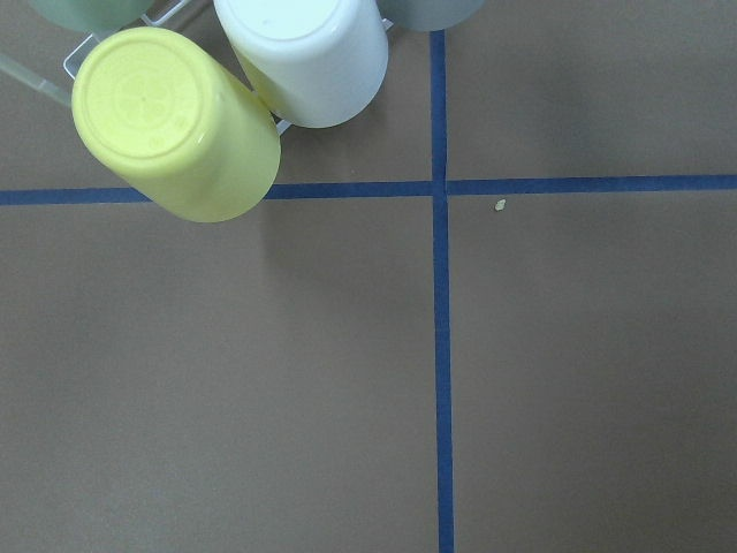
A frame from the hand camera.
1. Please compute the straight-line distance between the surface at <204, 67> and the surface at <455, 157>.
0.191 metres.
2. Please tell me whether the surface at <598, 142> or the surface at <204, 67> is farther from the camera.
The surface at <598, 142>.
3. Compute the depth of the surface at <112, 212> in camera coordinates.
0.356 metres.
